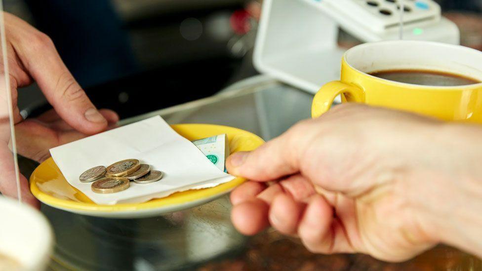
What is the Euclidean distance between the yellow saucer near (x=176, y=201) and the green banknote near (x=215, y=149)? I need it in centimetres. Tell me briefly.

From the yellow saucer near (x=176, y=201) to the green banknote near (x=215, y=149) it is 8.2 centimeters.

What's the z-distance of the yellow saucer near (x=176, y=201) from the camera? I need it in centimetres. Tell me briefly.

The yellow saucer near (x=176, y=201) sits 41.4 centimeters from the camera.

For this image, determine the depth of the white paper napkin near (x=145, y=150). I need it in centimetres. Tell me briefly.

The range from the camera to the white paper napkin near (x=145, y=150) is 49.1 centimeters.

